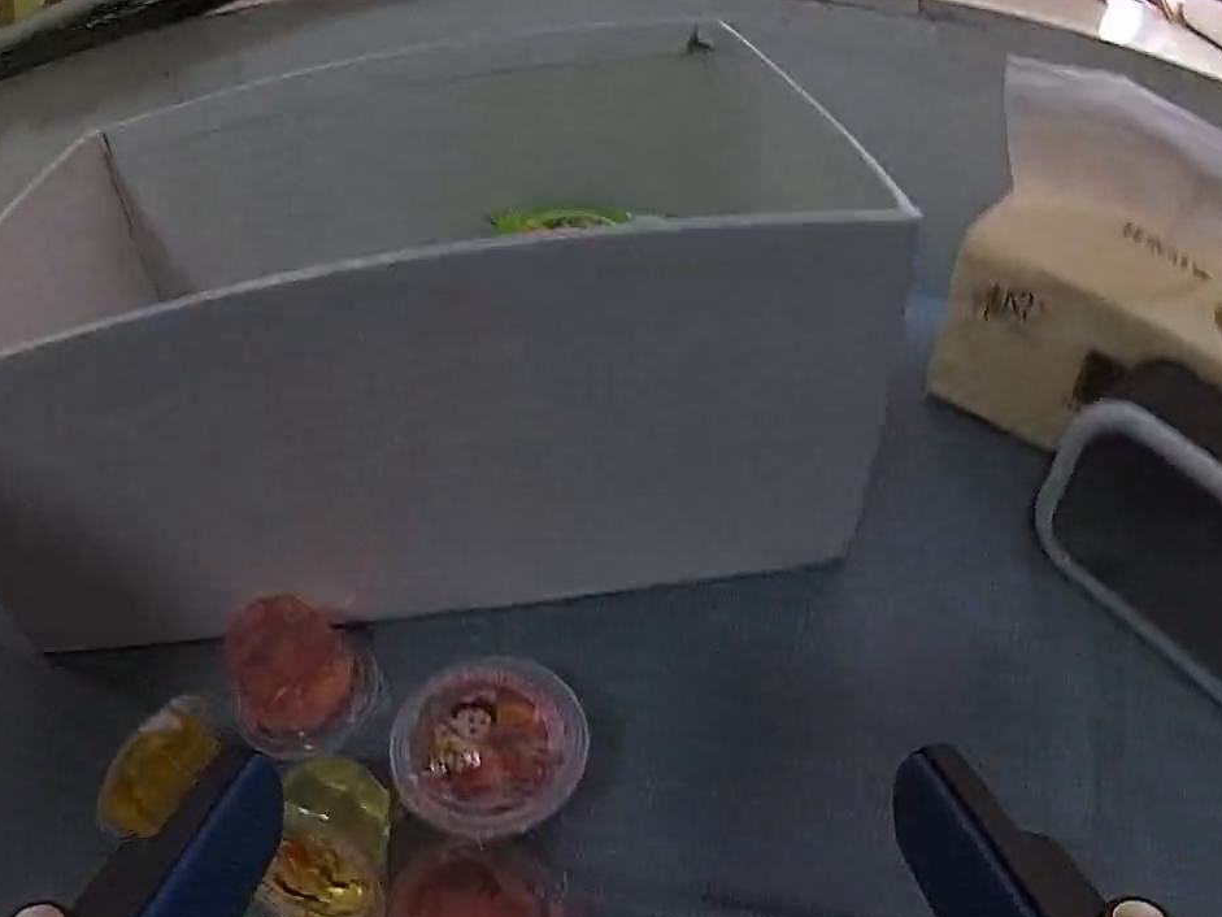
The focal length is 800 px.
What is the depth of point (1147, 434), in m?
0.184
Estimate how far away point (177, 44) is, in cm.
47.0
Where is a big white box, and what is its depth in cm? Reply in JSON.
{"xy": [388, 442], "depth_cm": 19.0}
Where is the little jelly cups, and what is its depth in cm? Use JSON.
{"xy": [362, 838], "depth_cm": 17.3}
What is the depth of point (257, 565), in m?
0.218
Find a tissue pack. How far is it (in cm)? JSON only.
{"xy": [1129, 286], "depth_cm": 21.2}
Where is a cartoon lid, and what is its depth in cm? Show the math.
Position in the image: (488, 741)
Opposite edges: (388, 750), (590, 750)
Size in pixels = 590 - 388 = 202 px
Actual size ≈ 4.9 cm
Depth = focal length × actual size / size in pixels = 800 × 4.9 / 202 = 19.4 cm
